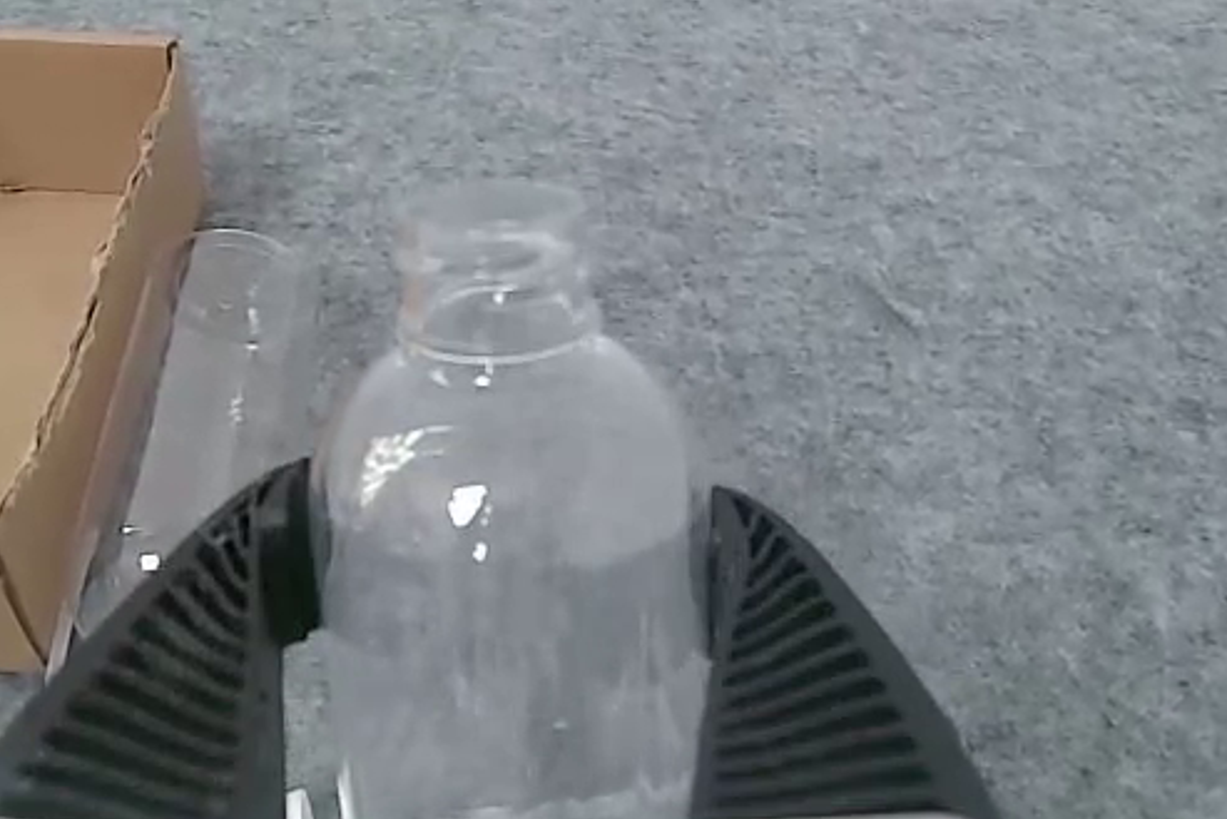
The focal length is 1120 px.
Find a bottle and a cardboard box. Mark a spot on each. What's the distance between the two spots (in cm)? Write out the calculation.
Bottle: at (508, 504), depth ≈ 12.7 cm
Cardboard box: at (1, 177), depth ≈ 32.9 cm
Gap in the image plane ≈ 16.3 cm
Depth gap = 32.9 − 12.7 = 20.2 cm
Total distance = √(gap in the image plane² + depth gap²) = √(16.3² + 20.2²) = 26.0 cm
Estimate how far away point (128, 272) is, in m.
0.259
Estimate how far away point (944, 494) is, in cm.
28.2
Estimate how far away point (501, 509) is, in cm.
12.6
